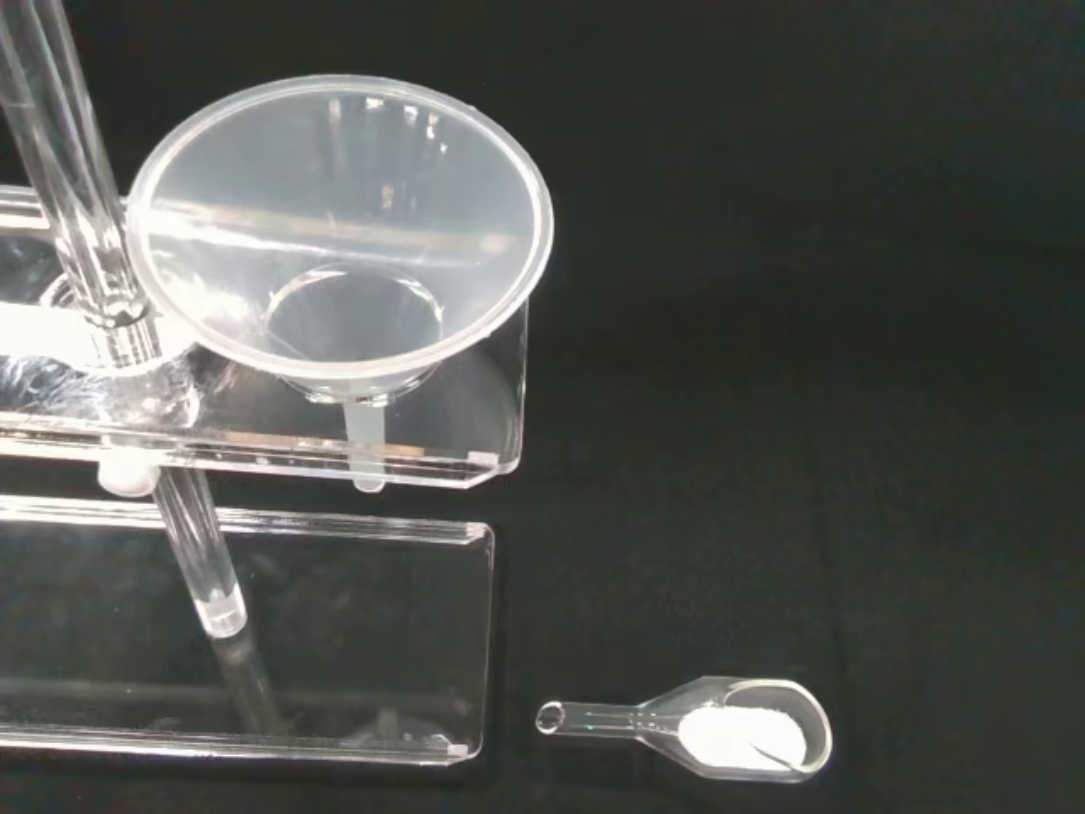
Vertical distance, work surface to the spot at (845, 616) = 0.000 metres.
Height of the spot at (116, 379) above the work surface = 0.178 metres.
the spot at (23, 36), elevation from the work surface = 0.254 metres.
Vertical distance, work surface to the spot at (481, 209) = 0.205 metres.
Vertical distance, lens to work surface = 0.375 metres.
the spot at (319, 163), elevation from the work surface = 0.204 metres.
